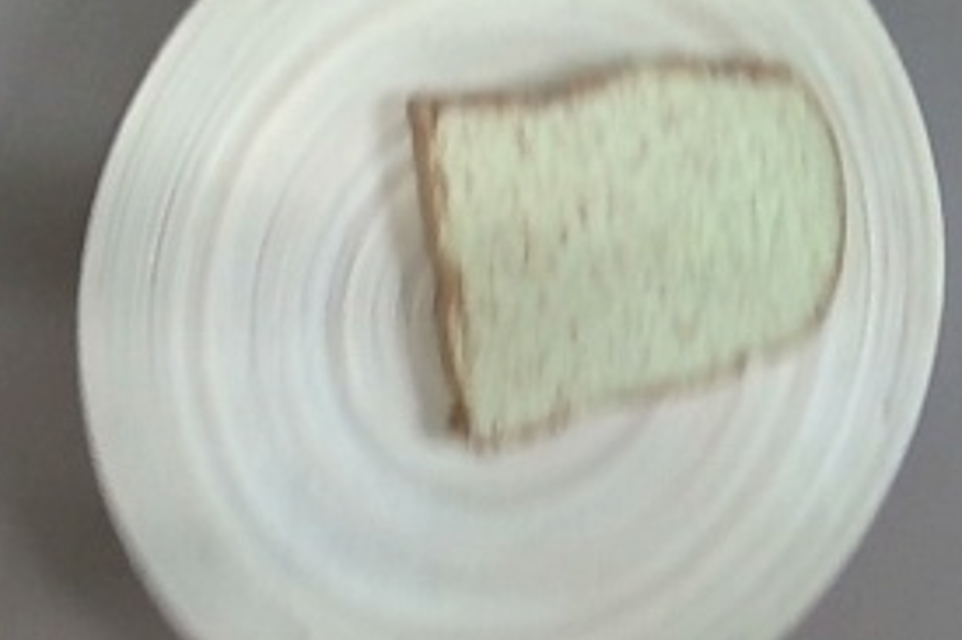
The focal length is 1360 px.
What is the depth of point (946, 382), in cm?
55.3
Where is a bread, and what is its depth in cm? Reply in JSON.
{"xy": [634, 229], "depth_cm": 44.9}
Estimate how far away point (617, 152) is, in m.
0.438
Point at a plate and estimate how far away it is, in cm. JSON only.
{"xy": [439, 606], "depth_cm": 48.0}
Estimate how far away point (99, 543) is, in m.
0.450
